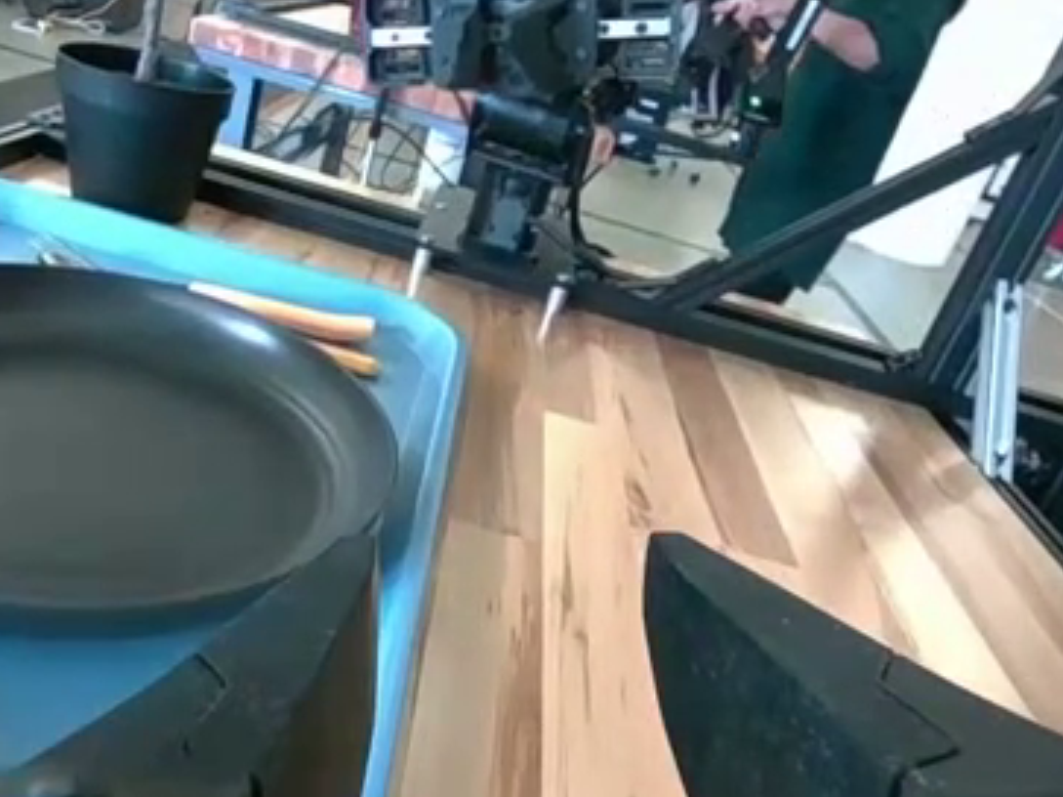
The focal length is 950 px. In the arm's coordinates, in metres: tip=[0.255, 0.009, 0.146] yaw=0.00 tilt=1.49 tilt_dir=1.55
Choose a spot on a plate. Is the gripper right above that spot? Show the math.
Plate: at (21, 452)
Where the gripper would land: below the picture
Error right in the picture ≈ -0.147 m
Error up in the picture ≈ 0.248 m
Picture right, in the arm's axes = (cos(yaw), sin(yaw)) = (cos(0.00), sin(0.00)) = (1.000, 0.000)
Picture up, in the arm's axes = (-sin(yaw), cos(yaw)) = (0.000, 1.000)
Move = error right × picture right + error up × picture up = -0.147 × (1.000, 0.000) + 0.248 × (0.000, 1.000) = (-0.147, 0.248) m
Target = tip + move = (0.255, 0.009) + (-0.147, 0.248) = (0.108, 0.257) m
Distance to move = √((-0.147)² + 0.248²) = 0.288 m
Lined up (within 0.02 m)? 0.288 ≥ 0.02, so no
